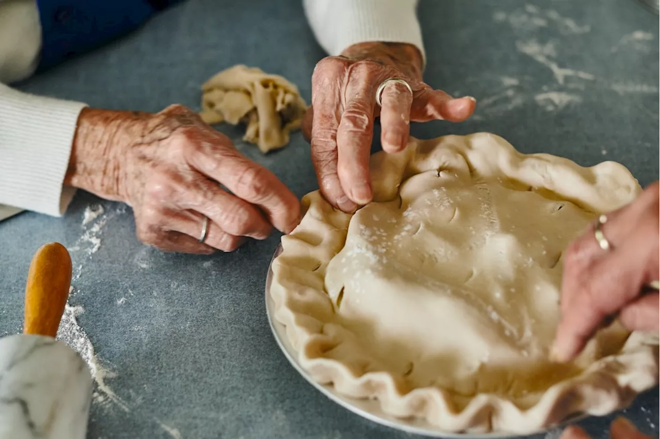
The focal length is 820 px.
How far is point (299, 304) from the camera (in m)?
0.561
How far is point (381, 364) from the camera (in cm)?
52.8
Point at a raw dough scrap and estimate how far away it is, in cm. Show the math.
Location: (254, 105)
Endpoints: (202, 85), (301, 122)
Size in the image = sqrt((301 - 202)**2 + (122 - 85)**2) = 106 px
Real size ~ 9.8 cm
Distance = focal length * real size / size in the image = 820 * 9.8 / 106 = 75.8 cm
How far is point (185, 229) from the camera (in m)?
0.618
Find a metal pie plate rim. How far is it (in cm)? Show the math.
Location: (368, 405)
Endpoints: (268, 320), (537, 434)
Size in the image = sqrt((537 - 268)**2 + (434 - 320)**2) = 292 px
Real size ~ 18.1 cm
Distance = focal length * real size / size in the image = 820 * 18.1 / 292 = 50.8 cm
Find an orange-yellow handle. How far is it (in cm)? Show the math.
Location: (47, 289)
Endpoints: (39, 334), (55, 242)
Size in the image = sqrt((55 - 39)**2 + (334 - 242)**2) = 93 px
Real size ~ 6.2 cm
Distance = focal length * real size / size in the image = 820 * 6.2 / 93 = 54.7 cm
